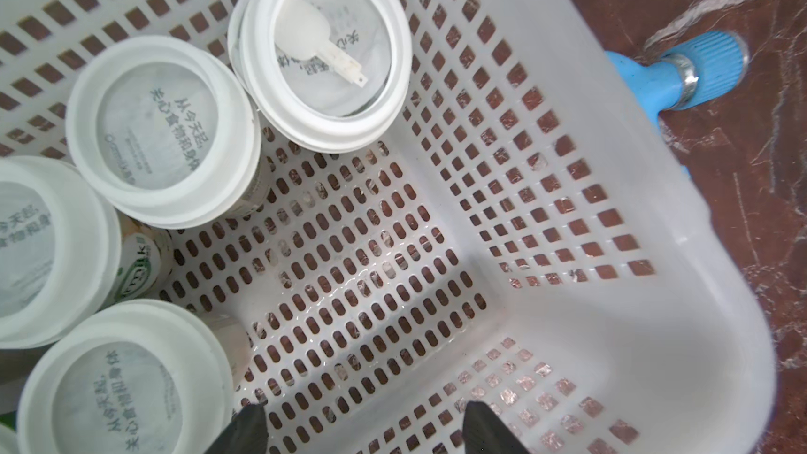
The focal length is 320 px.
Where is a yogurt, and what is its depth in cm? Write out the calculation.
Pixel: (158, 132)
Edge pixels: (77, 166), (248, 99)
Size in the image = √((248 − 77)² + (166 − 99)²) = 184 px
Physical size ≈ 6.8 cm
Distance from the camera = focal length × physical size ÷ size in the image = 320 × 6.8 ÷ 184 = 11.8 cm
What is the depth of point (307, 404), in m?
0.195
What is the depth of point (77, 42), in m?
0.129
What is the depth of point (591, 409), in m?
0.127
